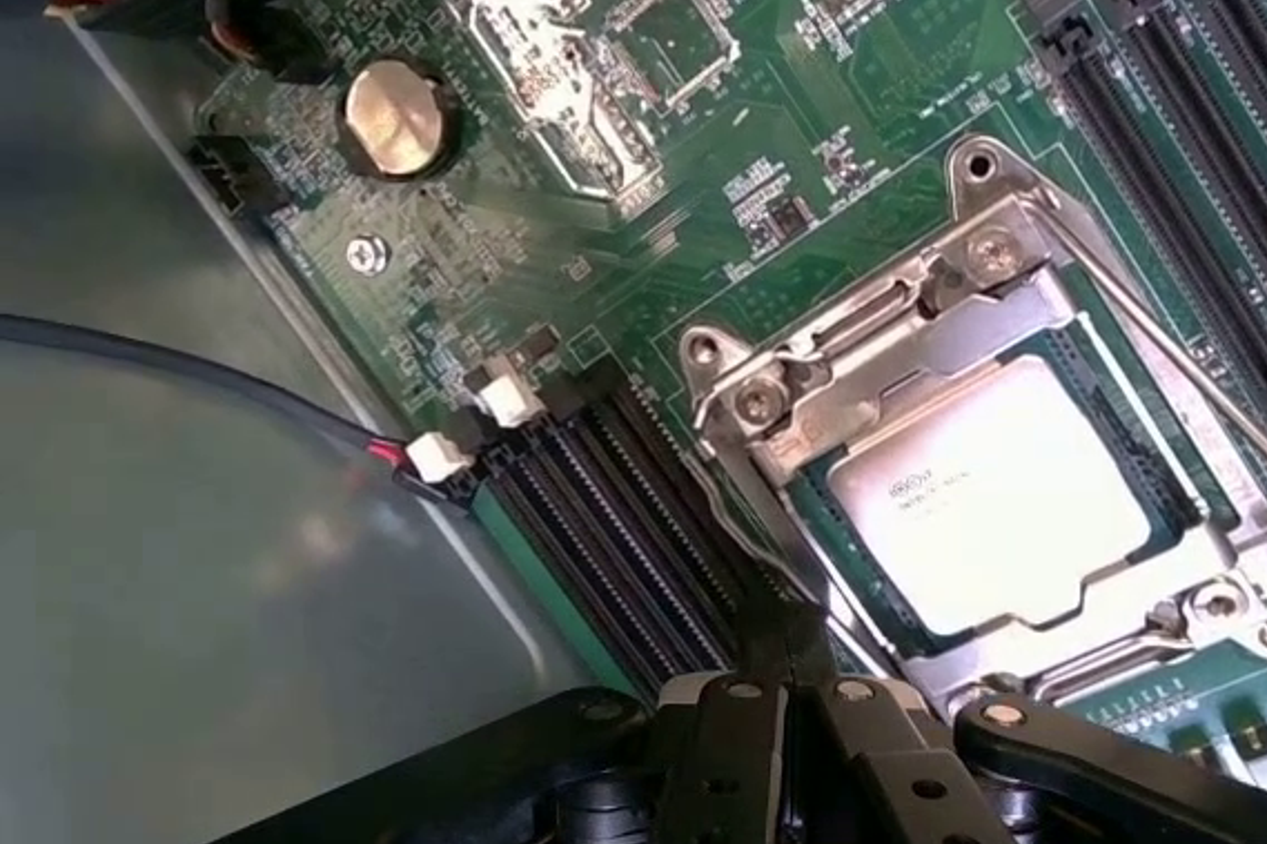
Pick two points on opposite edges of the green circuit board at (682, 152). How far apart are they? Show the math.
True size ≈ 14.2 cm
Edge pixels: (292, 195), (1060, 111)
Size in pixels = √((1060 − 292)² + (195 − 111)²) = 773 px
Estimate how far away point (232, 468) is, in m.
0.15
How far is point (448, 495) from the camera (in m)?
0.17
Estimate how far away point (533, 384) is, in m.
0.17
